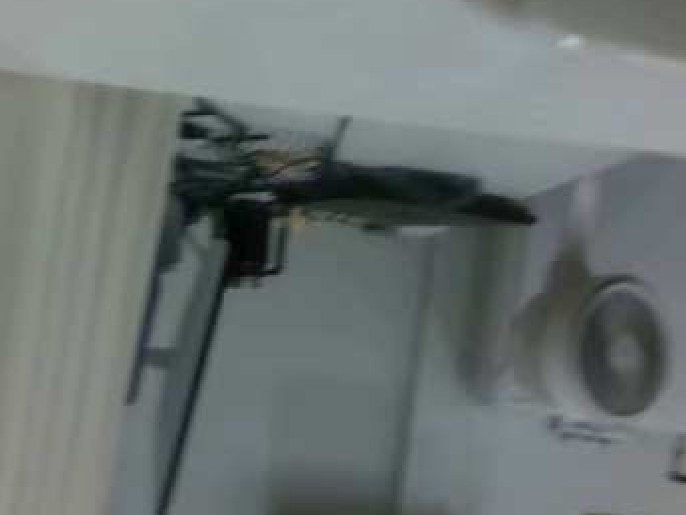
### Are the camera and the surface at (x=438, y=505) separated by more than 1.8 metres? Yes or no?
yes

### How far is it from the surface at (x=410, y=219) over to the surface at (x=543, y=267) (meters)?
Estimated: 1.19 metres.

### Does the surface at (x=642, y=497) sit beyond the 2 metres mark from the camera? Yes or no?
yes

